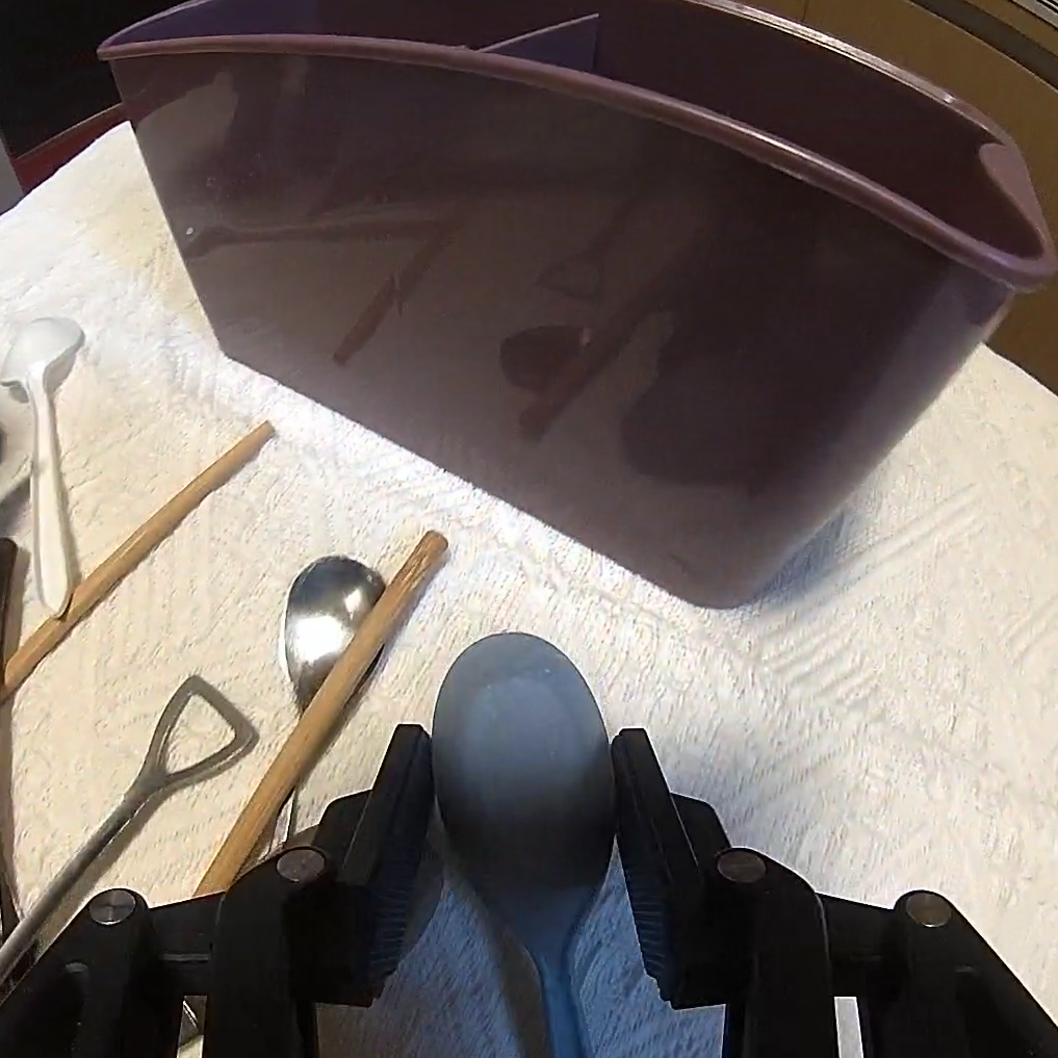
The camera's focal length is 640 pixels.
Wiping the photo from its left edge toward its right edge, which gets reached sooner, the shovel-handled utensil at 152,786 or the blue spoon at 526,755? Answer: The shovel-handled utensil
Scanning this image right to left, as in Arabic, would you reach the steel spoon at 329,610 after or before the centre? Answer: After
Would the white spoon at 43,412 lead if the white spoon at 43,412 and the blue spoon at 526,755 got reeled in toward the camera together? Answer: No
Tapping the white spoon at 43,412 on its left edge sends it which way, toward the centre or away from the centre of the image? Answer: Toward the centre
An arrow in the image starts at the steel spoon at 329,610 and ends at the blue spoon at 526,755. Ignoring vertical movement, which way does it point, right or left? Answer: Right
